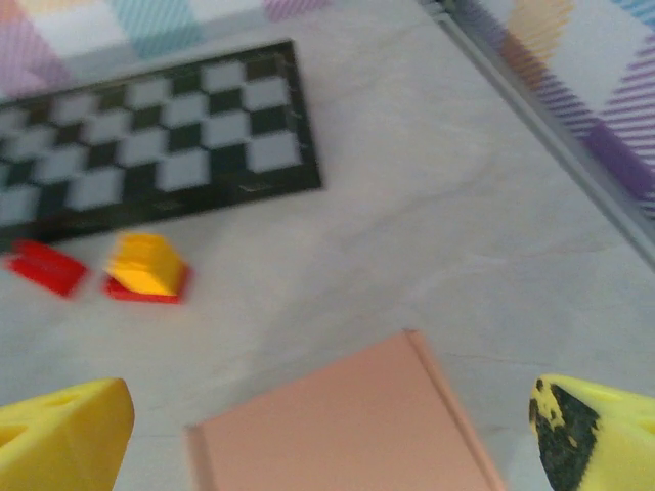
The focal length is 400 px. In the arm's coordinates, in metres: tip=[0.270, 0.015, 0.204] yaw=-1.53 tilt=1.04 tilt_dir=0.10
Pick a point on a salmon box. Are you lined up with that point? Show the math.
Salmon box: pixel (338, 419)
Going straight down, the gripper lands at: (357, 458)
Gap right in the picture: about -0.010 m
Gap up in the picture: about 0.020 m
Picture right, in the arm's axes = (cos(yaw), sin(yaw)) = (cos(-1.53), sin(-1.53)) = (0.041, -0.999)
Picture up, in the arm's axes = (-sin(yaw), cos(yaw)) = (0.999, 0.041)
Move = gap right * picture right + gap up * picture up = -0.010 * (0.041, -0.999) + 0.020 * (0.999, 0.041) = (0.020, 0.011) m
Target = tip + move = (0.270, 0.015) + (0.020, 0.011) = (0.290, 0.026) m
Distance to move = sqrt(0.020^2 + 0.011^2) = 0.023 m
Lined up (within 0.02 m)? 0.023 >= 0.02, so no
